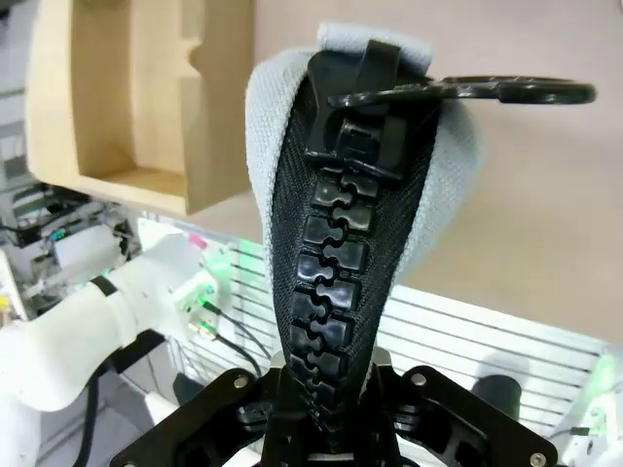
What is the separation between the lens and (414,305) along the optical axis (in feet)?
1.521

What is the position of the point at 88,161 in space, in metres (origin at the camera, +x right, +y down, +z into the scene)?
(-0.256, -0.090, 0.344)

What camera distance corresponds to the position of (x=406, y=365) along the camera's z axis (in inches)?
19.70

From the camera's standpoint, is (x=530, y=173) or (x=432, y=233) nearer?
(x=432, y=233)

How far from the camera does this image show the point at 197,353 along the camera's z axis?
74.6 cm

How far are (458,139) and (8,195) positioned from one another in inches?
84.58

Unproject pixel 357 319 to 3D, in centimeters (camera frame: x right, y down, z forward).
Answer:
(1.0, 1.7, 7.7)

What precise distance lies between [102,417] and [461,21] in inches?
157.16

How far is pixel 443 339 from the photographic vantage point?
457 mm

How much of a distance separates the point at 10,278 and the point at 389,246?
226.3cm

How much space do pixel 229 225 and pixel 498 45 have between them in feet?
0.983

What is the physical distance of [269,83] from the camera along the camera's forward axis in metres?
0.085

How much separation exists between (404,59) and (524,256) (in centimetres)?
21.8

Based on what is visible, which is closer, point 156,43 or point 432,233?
point 432,233

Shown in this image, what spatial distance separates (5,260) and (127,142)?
1.877 m

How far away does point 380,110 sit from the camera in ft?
0.236

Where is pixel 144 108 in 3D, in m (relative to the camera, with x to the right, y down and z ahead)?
(-0.196, -0.156, 0.366)

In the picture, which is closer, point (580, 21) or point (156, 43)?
point (580, 21)

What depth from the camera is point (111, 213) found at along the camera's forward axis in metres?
2.059

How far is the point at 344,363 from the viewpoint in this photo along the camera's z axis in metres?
0.079

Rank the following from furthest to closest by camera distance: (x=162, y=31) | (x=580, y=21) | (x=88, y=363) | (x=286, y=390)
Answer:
(x=88, y=363)
(x=162, y=31)
(x=580, y=21)
(x=286, y=390)

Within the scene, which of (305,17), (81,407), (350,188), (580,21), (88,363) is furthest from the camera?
(81,407)

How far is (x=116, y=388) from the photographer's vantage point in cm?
318.4
